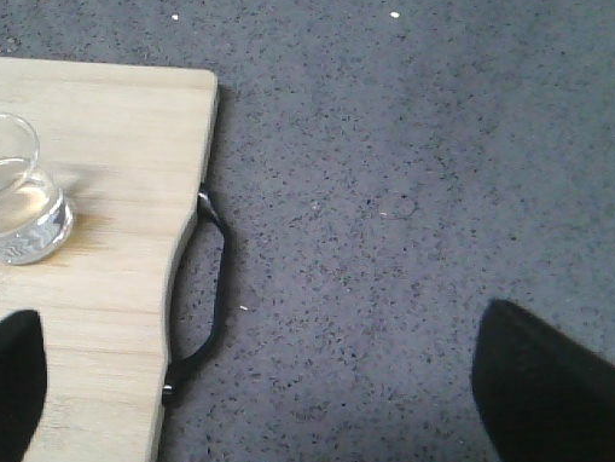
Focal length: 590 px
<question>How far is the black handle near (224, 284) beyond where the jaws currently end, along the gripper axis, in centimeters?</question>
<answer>16.2 centimeters</answer>
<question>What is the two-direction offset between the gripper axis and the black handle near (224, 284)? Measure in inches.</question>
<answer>0.8 inches to the left, 3.1 inches down</answer>
